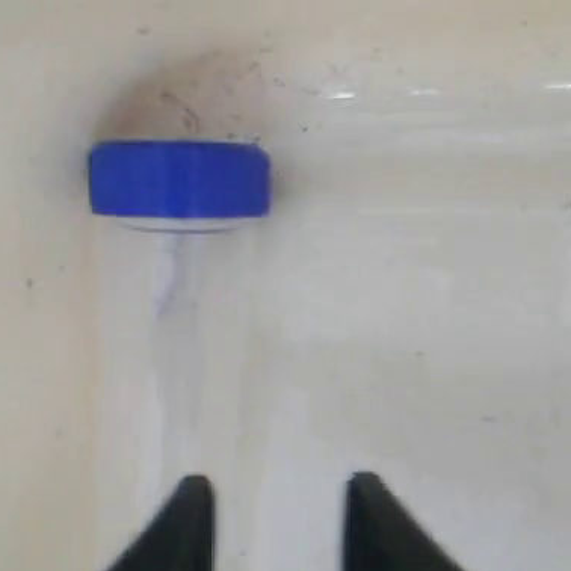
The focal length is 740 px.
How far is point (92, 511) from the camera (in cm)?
16.5
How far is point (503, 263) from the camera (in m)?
0.14
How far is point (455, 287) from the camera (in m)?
0.14
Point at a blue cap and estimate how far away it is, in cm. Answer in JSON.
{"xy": [162, 180], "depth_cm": 12.5}
